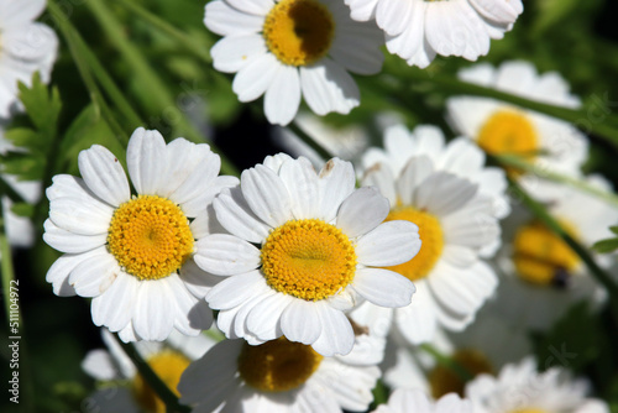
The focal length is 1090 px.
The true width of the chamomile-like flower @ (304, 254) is 2.1 centimetres.
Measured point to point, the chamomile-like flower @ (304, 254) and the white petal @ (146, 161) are 1.7 centimetres apart.
